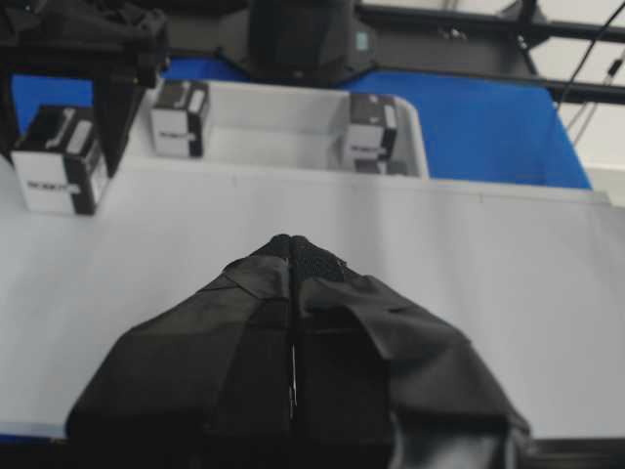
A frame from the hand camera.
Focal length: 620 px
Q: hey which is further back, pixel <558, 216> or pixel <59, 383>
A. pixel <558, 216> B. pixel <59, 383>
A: A
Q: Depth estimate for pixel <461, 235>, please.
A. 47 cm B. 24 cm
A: A
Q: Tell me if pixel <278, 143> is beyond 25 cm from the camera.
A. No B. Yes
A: B
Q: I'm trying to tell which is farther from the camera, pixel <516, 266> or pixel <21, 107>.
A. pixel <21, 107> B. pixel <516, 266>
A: A
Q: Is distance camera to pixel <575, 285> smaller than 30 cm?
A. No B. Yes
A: A
